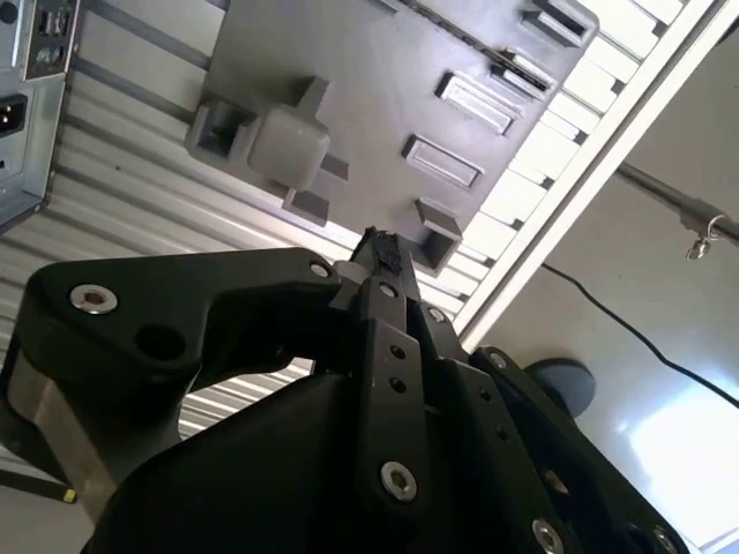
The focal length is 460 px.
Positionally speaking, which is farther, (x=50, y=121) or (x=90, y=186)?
(x=90, y=186)

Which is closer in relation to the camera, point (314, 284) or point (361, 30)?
point (314, 284)

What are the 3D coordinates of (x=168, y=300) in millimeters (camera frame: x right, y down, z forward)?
(-34, 4, 77)

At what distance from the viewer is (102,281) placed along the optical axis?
0.074m

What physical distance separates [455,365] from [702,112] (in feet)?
4.440

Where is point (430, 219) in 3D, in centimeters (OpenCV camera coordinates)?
(4.4, -4.0, 32.3)

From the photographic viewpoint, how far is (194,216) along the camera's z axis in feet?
1.171

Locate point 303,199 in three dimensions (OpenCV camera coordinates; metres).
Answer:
(-0.047, -0.055, 0.327)

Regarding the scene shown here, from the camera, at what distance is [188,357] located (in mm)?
69

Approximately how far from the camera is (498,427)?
8.3 cm

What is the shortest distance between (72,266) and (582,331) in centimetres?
155.2

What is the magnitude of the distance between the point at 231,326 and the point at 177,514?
0.141ft

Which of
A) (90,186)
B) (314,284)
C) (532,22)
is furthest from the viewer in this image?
(90,186)

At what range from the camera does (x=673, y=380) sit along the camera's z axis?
157.3cm

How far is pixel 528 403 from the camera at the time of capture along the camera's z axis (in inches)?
4.02

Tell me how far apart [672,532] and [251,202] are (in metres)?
0.325

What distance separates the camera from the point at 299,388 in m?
0.081

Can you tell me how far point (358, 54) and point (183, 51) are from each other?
0.380ft

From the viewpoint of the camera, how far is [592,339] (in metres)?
1.457

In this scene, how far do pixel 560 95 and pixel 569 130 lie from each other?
0.092 feet

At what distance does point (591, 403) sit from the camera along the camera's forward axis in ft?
5.267

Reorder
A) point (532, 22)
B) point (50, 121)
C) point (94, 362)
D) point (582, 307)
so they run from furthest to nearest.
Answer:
point (582, 307), point (50, 121), point (532, 22), point (94, 362)

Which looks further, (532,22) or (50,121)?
(50,121)
